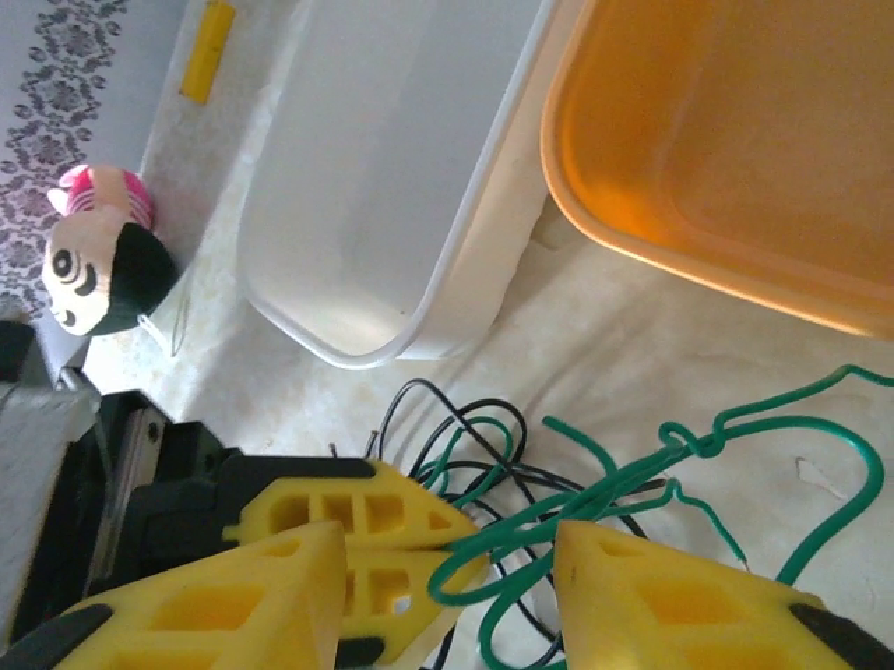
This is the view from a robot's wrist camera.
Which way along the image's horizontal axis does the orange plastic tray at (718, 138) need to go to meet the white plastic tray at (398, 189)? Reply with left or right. left
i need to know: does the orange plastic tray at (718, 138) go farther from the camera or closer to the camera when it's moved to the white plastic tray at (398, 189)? farther
